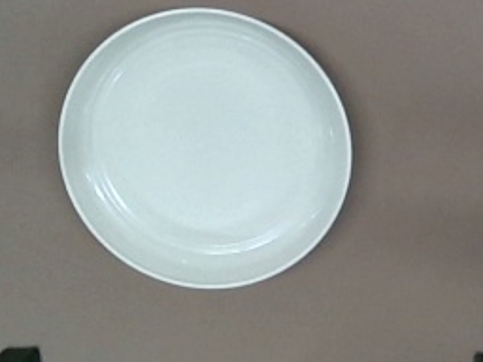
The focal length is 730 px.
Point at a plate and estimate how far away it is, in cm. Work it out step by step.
Location: (204, 129)
Endpoints: (59, 148), (349, 148)
Apparent span = 349 - 59 = 290 px
True span ≈ 19.8 cm
Distance = focal length × true span / apparent span = 730 × 19.8 / 290 = 49.8 cm
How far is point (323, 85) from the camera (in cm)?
48.2
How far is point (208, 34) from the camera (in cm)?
48.7
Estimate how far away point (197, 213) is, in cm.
52.5
